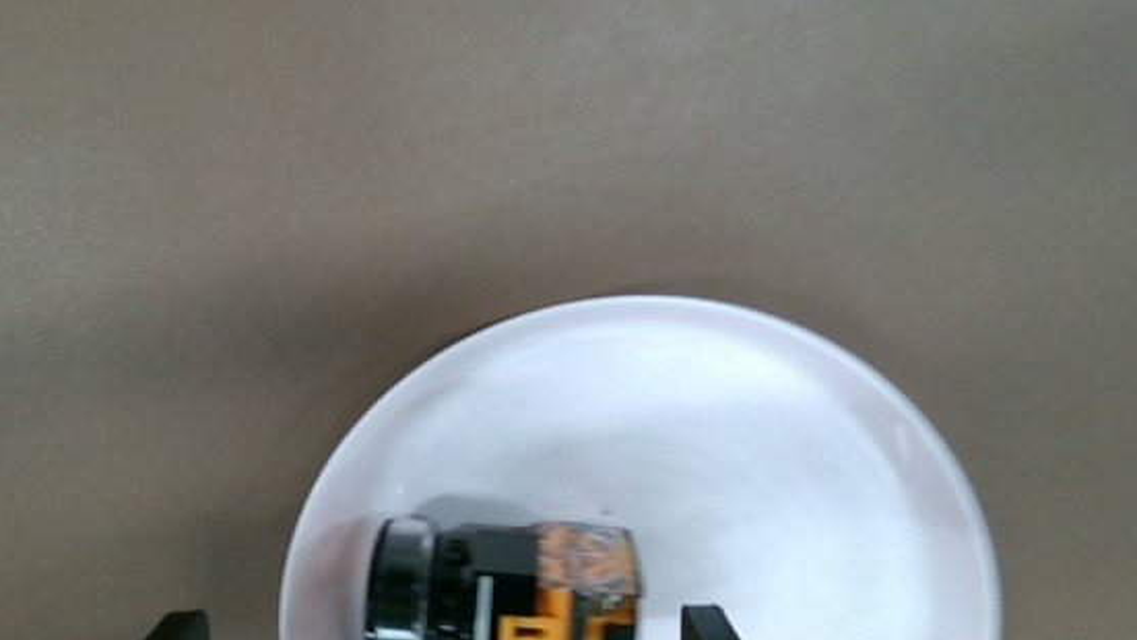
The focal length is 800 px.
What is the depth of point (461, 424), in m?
0.214
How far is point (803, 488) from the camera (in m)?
0.213
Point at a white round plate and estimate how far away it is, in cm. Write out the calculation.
Pixel: (789, 494)
Edges: (284, 571), (990, 545)
Size in the image = √((990 - 284)² + (571 - 545)²) = 706 px
Actual size ≈ 18.3 cm
Distance = focal length · actual size / size in the image = 800 · 18.3 / 706 = 20.7 cm
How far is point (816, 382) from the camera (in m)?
0.204
